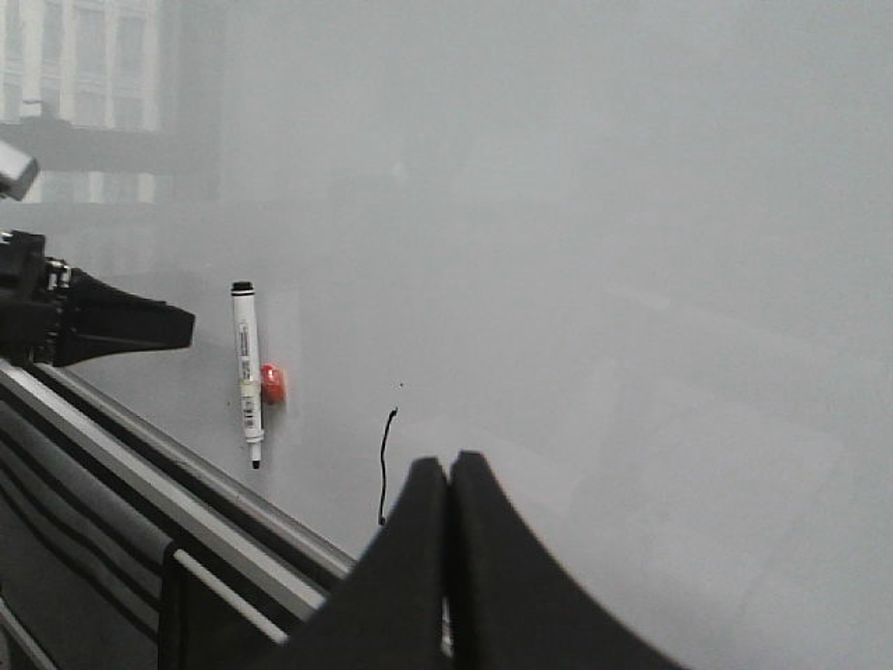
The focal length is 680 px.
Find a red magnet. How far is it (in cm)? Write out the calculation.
Position in the image: (271, 376)
Opposite edges: (273, 366), (273, 404)
Apparent size = 404 − 366 = 38 px
Actual size ≈ 2.7 cm
Distance = focal length × actual size / apparent size = 680 × 2.7 / 38 = 48.3 cm
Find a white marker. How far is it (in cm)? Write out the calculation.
Position in the image: (243, 292)
Opposite edges: (242, 282), (255, 468)
Apparent size = √((255 − 242)² + (468 − 282)²) = 186 px
Actual size ≈ 14.4 cm
Distance = focal length × actual size / apparent size = 680 × 14.4 / 186 = 52.6 cm
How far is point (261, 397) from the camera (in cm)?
51.4
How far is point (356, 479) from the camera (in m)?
0.463
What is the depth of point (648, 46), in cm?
30.1
